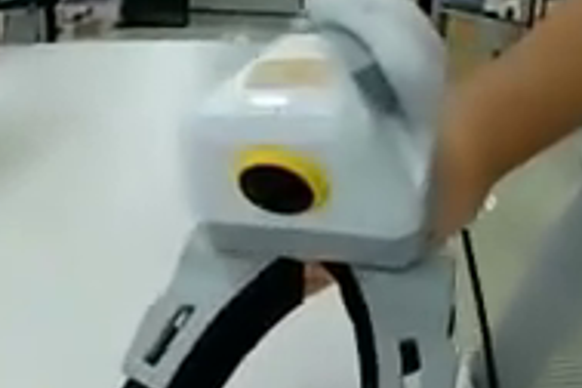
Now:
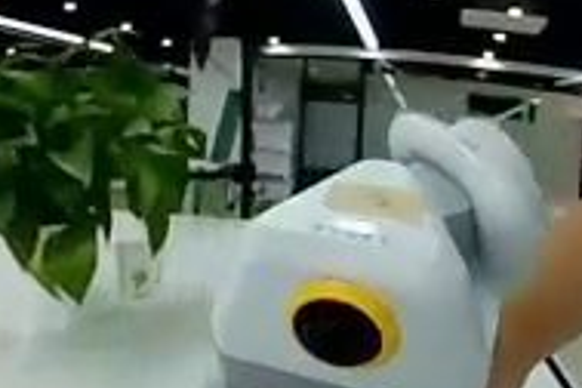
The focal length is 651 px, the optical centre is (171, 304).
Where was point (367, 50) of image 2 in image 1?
out of view
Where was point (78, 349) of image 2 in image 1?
out of view
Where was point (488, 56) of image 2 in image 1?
out of view
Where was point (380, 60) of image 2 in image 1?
out of view
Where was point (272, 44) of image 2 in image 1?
out of view
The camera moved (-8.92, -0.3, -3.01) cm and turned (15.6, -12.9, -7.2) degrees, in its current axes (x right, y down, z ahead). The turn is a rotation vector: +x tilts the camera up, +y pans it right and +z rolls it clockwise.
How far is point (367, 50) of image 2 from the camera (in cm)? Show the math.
In image 1: out of view, so can't triangulate
Depth by eye ~ 519.2 cm
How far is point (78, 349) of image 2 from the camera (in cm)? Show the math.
In image 1: out of view, so can't triangulate
Depth by eye ~ 68.0 cm
